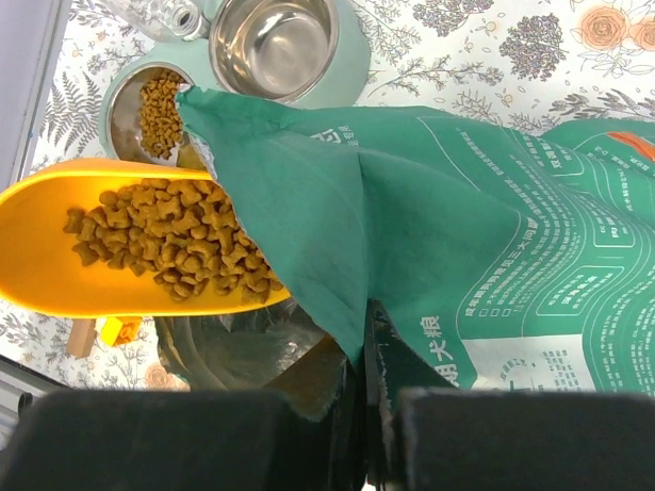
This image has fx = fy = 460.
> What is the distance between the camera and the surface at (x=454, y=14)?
0.440 m.
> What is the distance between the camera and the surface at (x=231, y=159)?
0.141 m.
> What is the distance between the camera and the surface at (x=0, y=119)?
0.654 m.
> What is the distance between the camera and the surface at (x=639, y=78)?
0.385 m.
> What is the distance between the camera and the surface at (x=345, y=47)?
0.432 m.
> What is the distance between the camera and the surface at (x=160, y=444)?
0.032 m.
